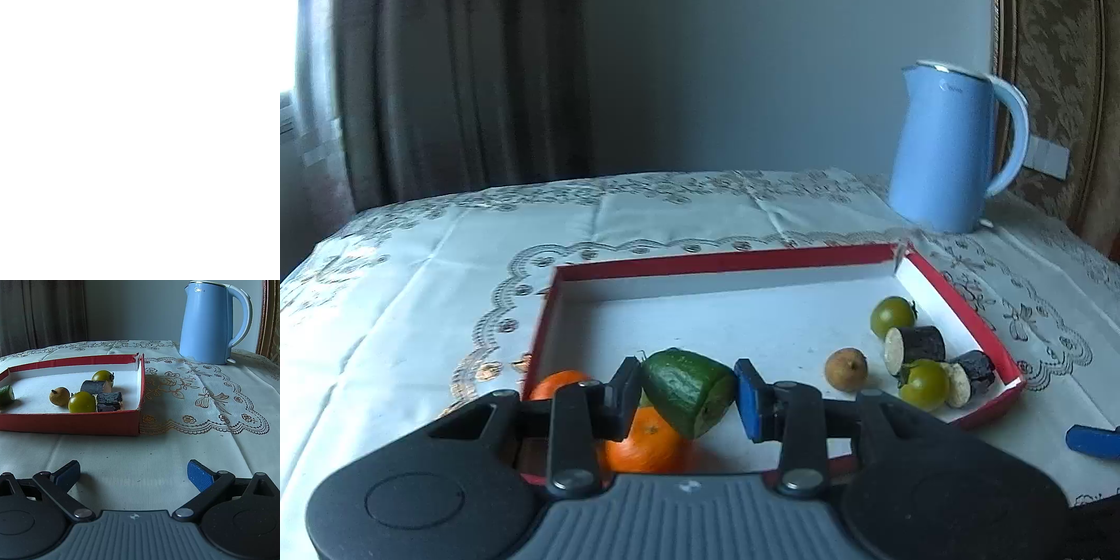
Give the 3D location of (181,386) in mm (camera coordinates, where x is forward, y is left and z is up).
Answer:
(292, -72, 57)

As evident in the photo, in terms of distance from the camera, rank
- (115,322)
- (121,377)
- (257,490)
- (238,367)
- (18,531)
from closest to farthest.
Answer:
(18,531)
(257,490)
(121,377)
(238,367)
(115,322)

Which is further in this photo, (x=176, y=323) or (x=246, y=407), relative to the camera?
(x=176, y=323)

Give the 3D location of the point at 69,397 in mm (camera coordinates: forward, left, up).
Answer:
(238, 103, 33)

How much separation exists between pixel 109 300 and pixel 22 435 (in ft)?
4.005

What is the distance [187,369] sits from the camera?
36.6 centimetres

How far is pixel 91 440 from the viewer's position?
7.29 inches

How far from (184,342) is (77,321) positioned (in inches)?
42.71

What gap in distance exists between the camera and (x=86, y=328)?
1202 mm

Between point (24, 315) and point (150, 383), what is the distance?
0.953m

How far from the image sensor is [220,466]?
157mm

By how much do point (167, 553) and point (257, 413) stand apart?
0.274 metres

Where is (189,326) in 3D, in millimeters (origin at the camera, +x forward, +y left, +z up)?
(407, -135, 252)

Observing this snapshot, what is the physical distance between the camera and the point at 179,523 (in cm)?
5.1

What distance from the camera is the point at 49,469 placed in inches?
5.89

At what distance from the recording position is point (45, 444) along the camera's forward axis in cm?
17.6

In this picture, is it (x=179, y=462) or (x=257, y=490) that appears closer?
(x=257, y=490)

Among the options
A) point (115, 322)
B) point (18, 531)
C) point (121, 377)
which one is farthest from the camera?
point (115, 322)

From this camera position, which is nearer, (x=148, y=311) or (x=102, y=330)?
(x=148, y=311)

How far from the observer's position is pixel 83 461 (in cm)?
16.2

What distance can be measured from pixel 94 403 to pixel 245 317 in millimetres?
412

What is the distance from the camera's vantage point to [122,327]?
112.1 cm

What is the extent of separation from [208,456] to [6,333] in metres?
1.045
